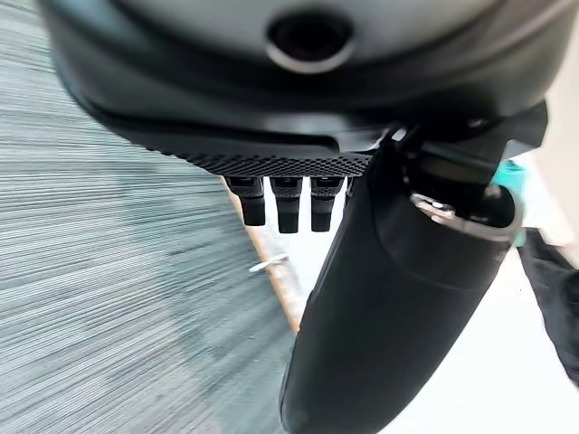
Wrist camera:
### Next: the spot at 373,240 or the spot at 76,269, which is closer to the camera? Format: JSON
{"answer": "spot at 373,240"}

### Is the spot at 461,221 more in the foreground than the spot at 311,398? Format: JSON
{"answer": true}

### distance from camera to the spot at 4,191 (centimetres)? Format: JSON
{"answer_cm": 48.9}

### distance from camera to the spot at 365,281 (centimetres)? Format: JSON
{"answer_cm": 6.2}

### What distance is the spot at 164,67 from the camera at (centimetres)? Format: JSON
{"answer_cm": 4.7}

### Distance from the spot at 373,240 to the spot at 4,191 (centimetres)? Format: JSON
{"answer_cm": 70.6}

